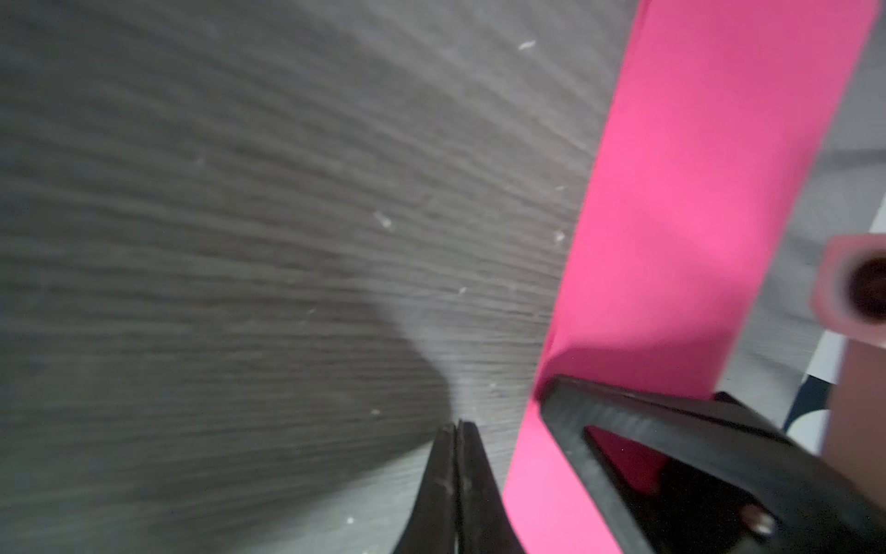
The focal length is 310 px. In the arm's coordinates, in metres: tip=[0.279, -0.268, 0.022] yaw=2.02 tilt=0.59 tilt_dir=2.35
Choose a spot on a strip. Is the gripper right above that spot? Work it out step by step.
Strip: pixel (696, 192)
Spot straight below the gripper: (440, 430)
Gap right in the picture ≈ 0.093 m
Gap up in the picture ≈ 0.068 m
Picture right, in the arm's axes = (cos(yaw), sin(yaw)) = (cos(2.02), sin(2.02)) = (-0.434, 0.901)
Picture up, in the arm's axes = (-sin(yaw), cos(yaw)) = (-0.901, -0.434)
Move = gap right × picture right + gap up × picture up = 0.093 × (-0.434, 0.901) + 0.068 × (-0.901, -0.434) = (-0.102, 0.054) m
New position = tip + move = (0.279, -0.268) + (-0.102, 0.054) = (0.177, -0.214) m
Distance to move = √((-0.102)² + 0.054²) = 0.115 m
Lined up (within 0.02 m)? 0.115 ≥ 0.02, so no
